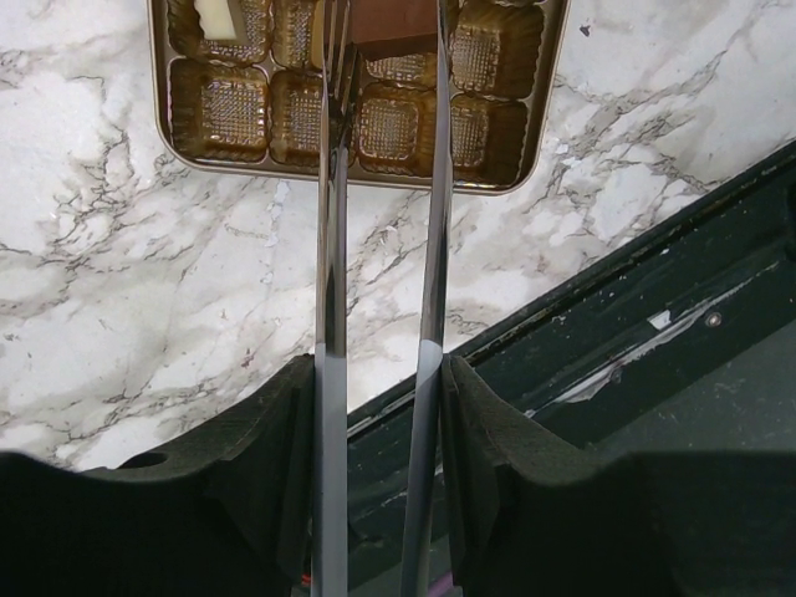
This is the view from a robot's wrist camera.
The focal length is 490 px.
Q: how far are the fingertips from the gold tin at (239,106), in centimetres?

About 18.8 centimetres.

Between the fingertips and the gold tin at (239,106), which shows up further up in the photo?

The gold tin at (239,106).

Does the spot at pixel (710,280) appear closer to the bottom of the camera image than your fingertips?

No.

